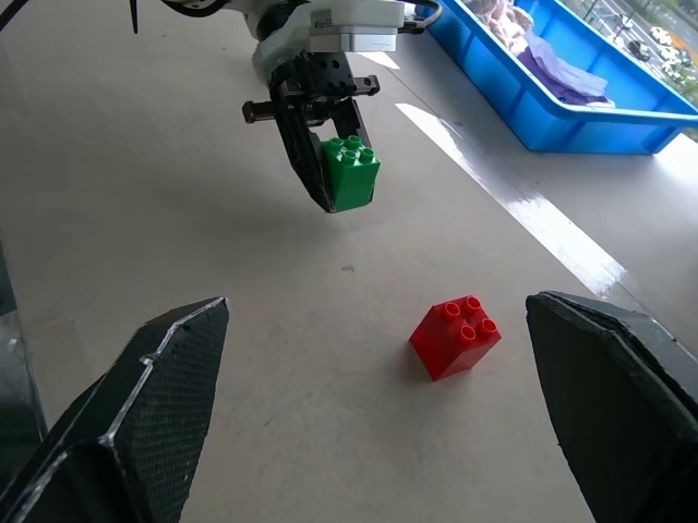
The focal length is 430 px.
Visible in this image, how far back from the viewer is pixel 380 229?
319 millimetres

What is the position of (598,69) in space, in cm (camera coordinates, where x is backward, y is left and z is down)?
(-61.1, -36.9, -27.7)

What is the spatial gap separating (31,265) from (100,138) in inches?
4.69

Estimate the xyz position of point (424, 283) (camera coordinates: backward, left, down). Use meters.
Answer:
(-0.293, -0.056, 0.015)

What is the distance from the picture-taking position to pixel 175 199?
0.285m

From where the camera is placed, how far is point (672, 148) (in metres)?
0.599

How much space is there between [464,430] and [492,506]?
0.037m

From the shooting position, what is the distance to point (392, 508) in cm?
19.6

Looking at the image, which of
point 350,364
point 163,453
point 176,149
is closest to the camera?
point 163,453

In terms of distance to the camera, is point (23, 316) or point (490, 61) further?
point (490, 61)

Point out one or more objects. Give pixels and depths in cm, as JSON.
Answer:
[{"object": "red cube", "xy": [456, 335], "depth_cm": 22.7}, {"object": "green cube", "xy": [351, 171], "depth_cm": 27.5}]

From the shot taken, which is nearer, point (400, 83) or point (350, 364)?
point (350, 364)

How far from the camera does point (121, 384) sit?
64 mm

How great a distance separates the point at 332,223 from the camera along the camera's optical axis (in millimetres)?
309

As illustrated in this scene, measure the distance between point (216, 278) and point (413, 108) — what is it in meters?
0.307

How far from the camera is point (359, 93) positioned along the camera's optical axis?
29.8 centimetres

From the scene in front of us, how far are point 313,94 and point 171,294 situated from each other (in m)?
0.151

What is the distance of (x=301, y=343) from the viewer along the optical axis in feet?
0.787
